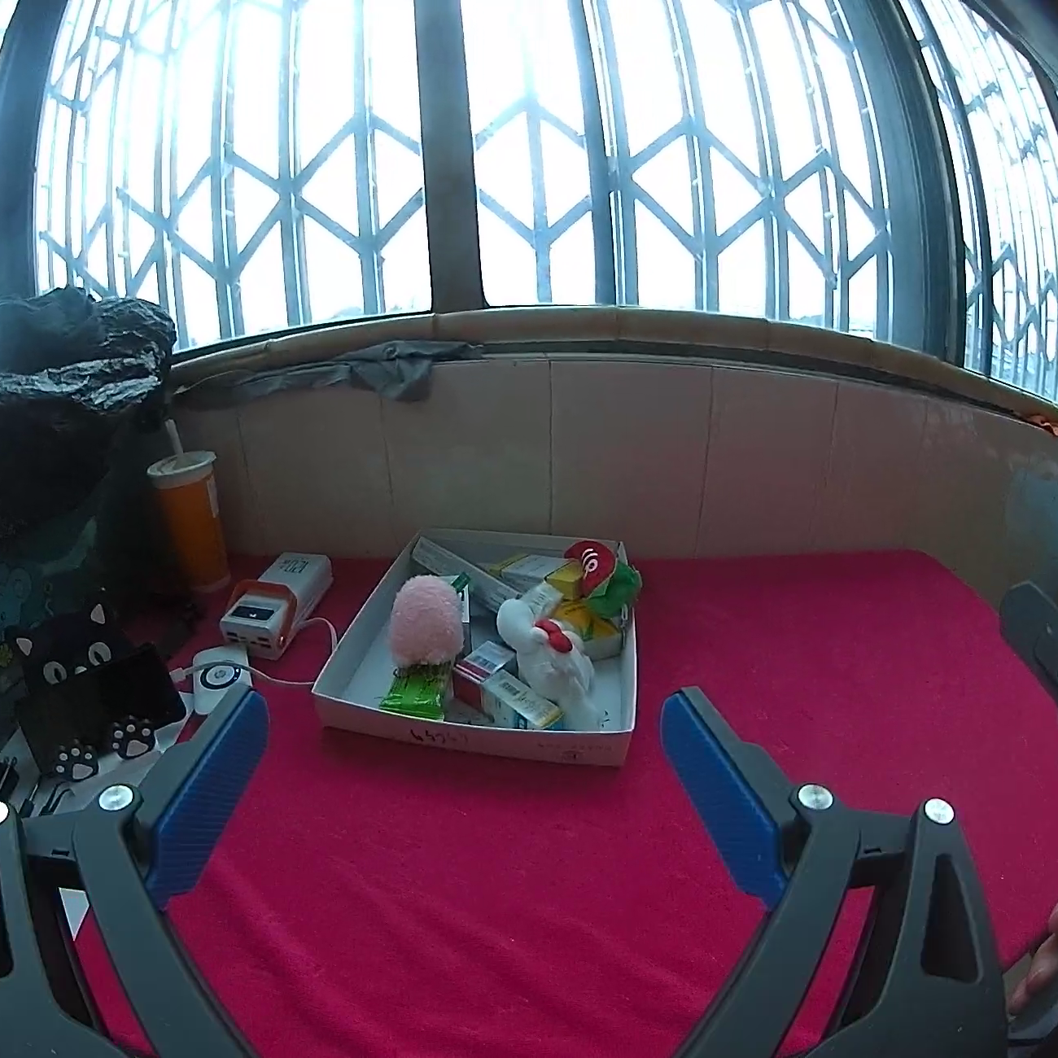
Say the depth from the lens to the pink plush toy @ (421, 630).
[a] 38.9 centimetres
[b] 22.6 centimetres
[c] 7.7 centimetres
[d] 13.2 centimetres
a
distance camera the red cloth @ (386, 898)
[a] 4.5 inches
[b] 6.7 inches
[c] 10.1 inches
c
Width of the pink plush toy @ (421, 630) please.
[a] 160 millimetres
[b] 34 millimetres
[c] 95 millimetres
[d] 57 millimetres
d
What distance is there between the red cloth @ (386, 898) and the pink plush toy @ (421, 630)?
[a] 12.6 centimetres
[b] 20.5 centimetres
b
